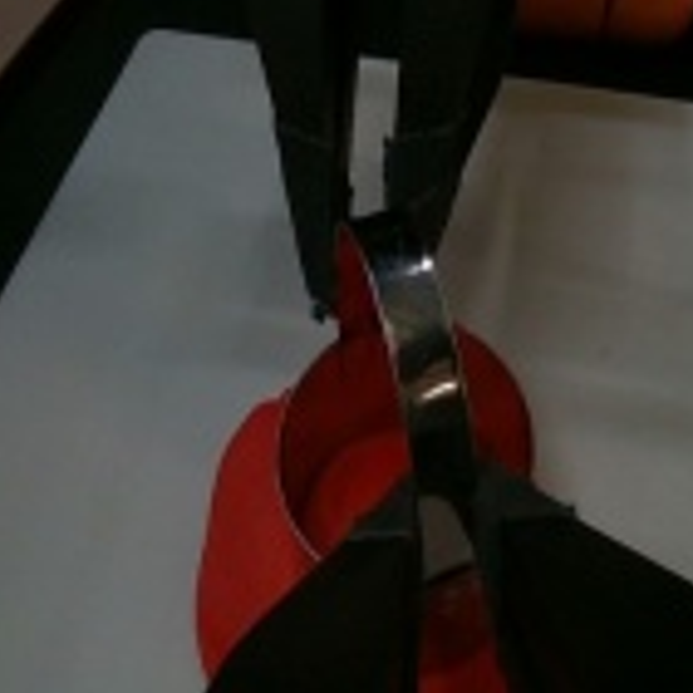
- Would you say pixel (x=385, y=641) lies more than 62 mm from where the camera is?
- yes
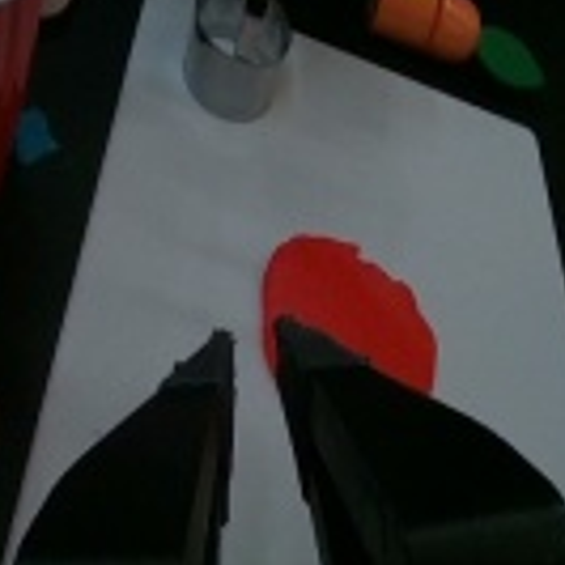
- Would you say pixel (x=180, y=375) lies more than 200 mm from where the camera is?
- no
